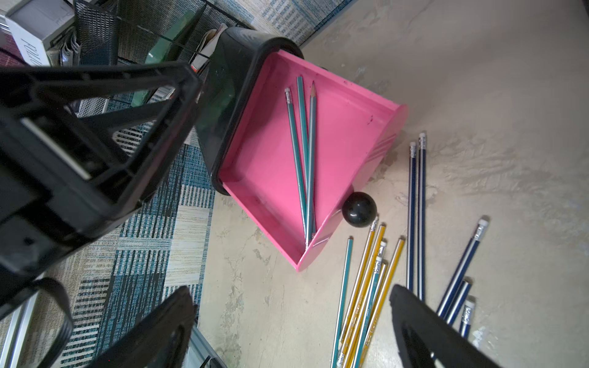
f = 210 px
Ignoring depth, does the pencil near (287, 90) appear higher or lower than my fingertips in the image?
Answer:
Higher.
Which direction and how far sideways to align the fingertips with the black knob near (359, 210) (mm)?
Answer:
59 millimeters right.
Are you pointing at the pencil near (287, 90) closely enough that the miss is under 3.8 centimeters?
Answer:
No.
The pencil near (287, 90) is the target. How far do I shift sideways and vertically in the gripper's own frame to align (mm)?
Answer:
7 millimeters left; 69 millimeters up.
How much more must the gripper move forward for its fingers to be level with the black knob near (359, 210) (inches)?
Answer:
Approx. 3.6 inches.
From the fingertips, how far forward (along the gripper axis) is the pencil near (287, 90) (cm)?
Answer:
Approx. 21.5 centimeters.
